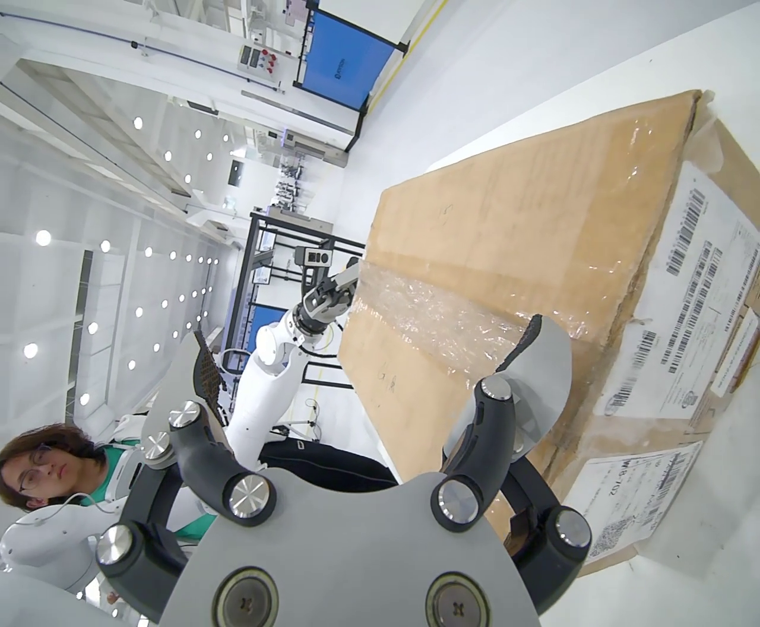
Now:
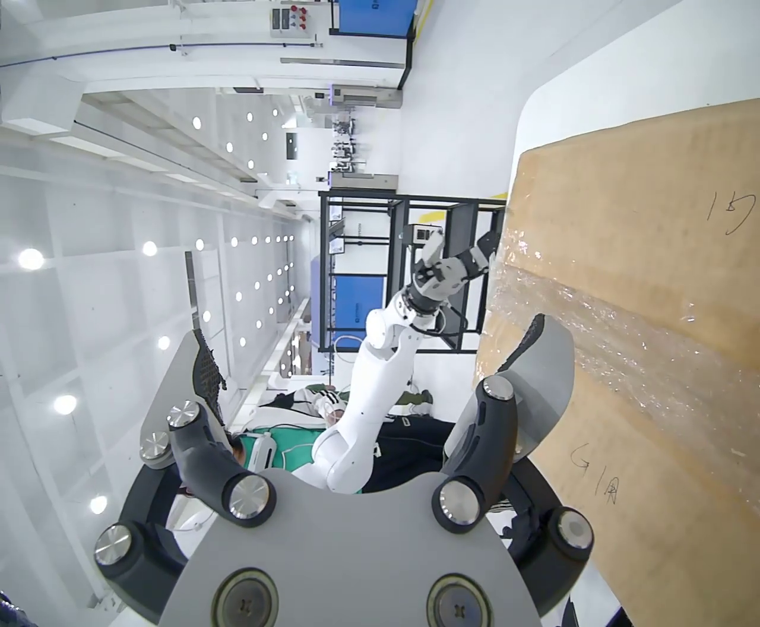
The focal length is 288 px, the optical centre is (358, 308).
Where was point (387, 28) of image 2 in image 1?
[344, 98]
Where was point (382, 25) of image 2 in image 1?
[340, 93]
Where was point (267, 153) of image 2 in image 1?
[208, 173]
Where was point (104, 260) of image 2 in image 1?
out of view
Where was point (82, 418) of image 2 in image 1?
out of view
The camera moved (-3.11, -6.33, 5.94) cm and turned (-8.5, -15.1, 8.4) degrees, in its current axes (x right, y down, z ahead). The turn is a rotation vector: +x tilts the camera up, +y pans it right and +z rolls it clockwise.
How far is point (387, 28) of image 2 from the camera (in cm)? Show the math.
Same point in image 1: (344, 98)
Lens distortion: too large to triangulate
Depth ≈ 348.3 cm
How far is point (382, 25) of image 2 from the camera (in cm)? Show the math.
Same point in image 1: (340, 93)
Lens distortion: too large to triangulate
Depth ≈ 342.1 cm
